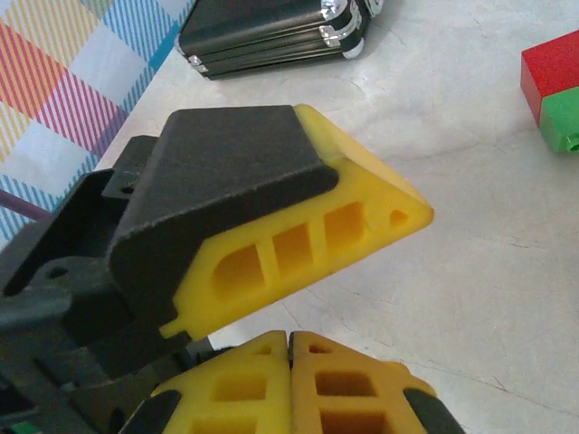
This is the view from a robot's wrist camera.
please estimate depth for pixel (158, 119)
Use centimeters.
That's 47.2 cm.
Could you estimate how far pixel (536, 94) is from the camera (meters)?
The camera is 0.209 m from pixel (536, 94).
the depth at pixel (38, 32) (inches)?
The camera is 18.7 in from pixel (38, 32).
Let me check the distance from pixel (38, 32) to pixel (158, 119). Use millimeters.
204 mm
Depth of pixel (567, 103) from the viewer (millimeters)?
Estimated at 194 mm.
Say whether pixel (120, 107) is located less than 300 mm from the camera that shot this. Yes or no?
no
